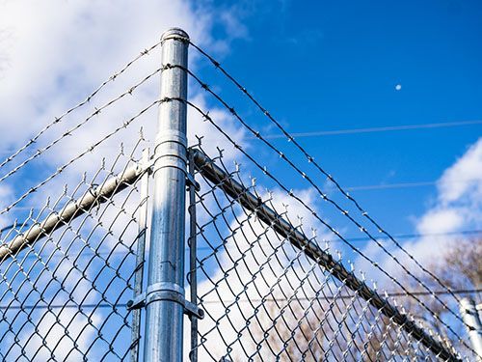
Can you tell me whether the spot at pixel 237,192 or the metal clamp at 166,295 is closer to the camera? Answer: The metal clamp at 166,295.
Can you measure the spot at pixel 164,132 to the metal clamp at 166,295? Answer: 35.3 centimetres.
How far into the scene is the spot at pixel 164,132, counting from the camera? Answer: 171.3 centimetres.
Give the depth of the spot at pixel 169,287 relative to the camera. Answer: 153.8 centimetres.
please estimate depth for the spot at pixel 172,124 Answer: 172.2 centimetres.
